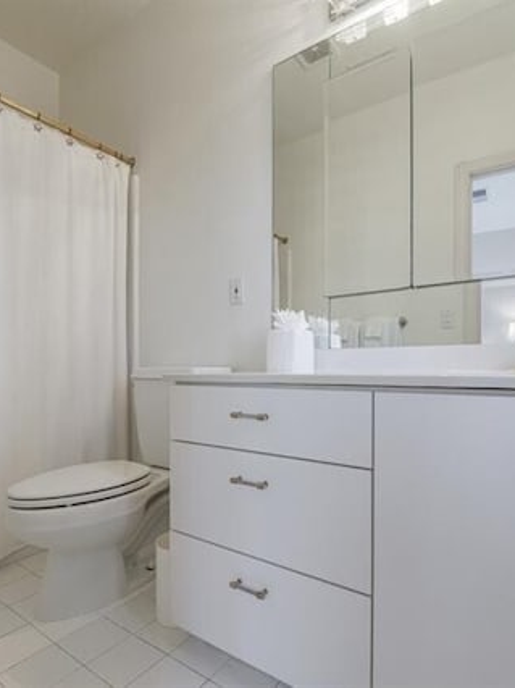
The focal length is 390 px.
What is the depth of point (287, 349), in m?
1.232
